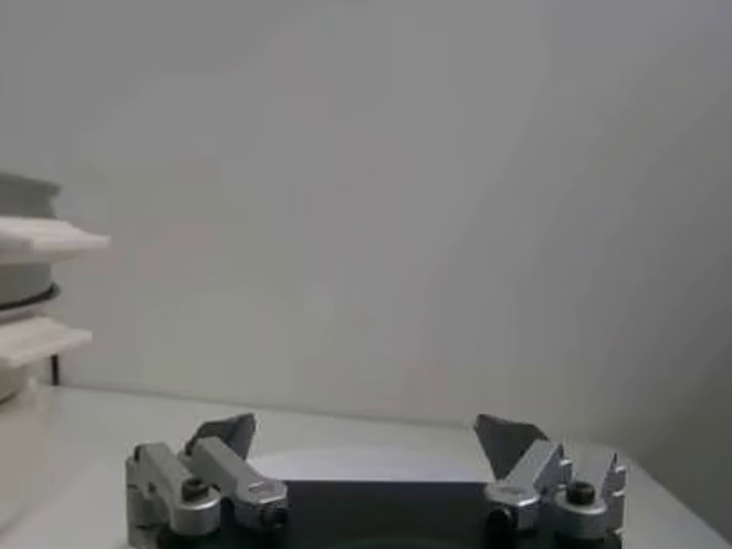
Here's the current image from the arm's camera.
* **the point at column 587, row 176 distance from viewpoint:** 628 millimeters.
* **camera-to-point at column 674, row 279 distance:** 639 millimeters.
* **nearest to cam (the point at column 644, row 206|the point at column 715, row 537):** The point at column 715, row 537.
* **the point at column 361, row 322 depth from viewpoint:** 639 millimeters.
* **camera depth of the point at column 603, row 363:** 647 millimeters.
